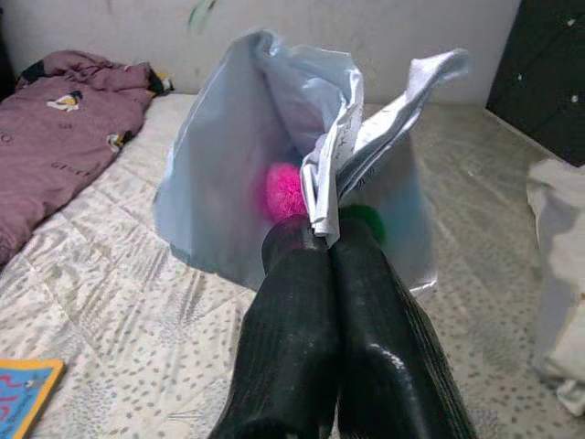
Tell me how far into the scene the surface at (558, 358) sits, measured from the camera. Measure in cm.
44.8 centimetres.
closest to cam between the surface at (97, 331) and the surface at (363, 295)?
The surface at (363, 295).
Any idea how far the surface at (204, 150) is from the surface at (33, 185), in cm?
82.9 centimetres.
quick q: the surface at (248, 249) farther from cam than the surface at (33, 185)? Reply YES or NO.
NO.
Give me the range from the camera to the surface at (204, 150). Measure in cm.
11.7 centimetres.
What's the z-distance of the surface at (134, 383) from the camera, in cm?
45.2 centimetres.
